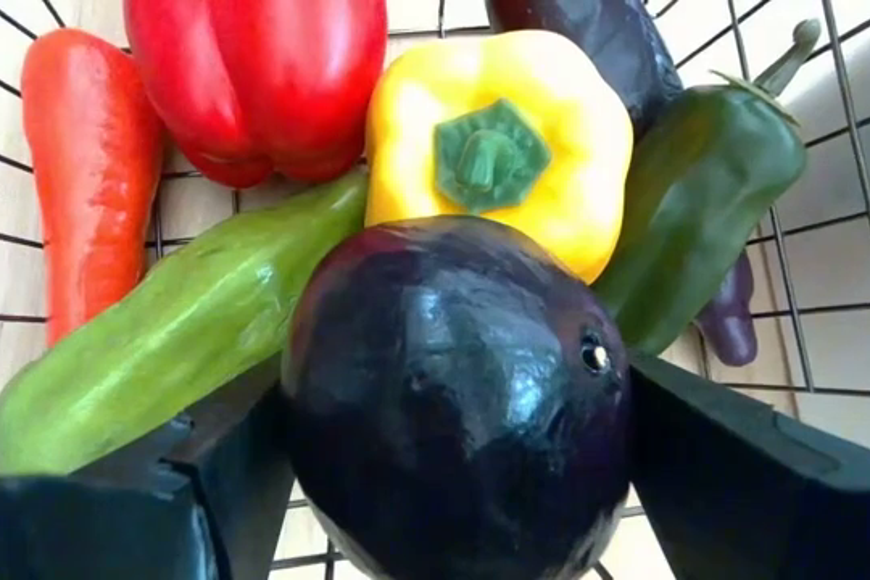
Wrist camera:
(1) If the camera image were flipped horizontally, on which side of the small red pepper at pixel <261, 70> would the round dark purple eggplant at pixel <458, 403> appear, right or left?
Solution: Left.
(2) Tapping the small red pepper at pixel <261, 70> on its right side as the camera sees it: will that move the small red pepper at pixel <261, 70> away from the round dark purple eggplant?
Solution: Yes.
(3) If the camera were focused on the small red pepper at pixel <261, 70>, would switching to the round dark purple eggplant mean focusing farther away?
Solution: No.
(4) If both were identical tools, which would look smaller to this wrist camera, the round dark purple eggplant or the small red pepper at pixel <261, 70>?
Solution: The small red pepper.
